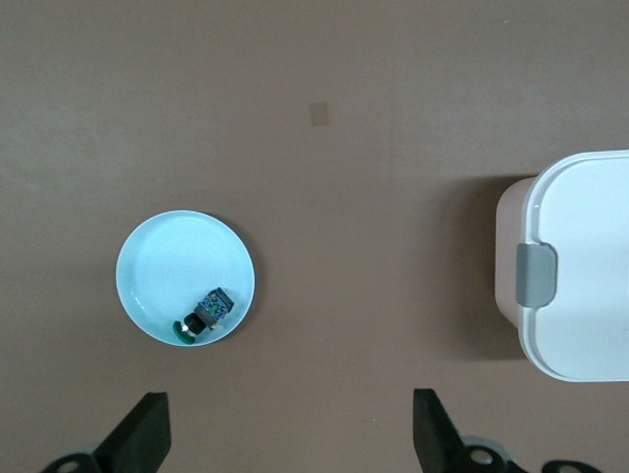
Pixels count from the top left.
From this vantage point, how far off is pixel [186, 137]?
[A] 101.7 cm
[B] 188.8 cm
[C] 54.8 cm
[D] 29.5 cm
C
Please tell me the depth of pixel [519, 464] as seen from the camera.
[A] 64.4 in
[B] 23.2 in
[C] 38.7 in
B
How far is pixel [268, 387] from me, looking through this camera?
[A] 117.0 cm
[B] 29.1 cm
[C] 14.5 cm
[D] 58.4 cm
D
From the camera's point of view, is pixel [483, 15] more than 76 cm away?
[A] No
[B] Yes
A
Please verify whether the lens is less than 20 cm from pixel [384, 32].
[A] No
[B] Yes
A
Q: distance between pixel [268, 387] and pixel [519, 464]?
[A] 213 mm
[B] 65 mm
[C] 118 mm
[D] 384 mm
D
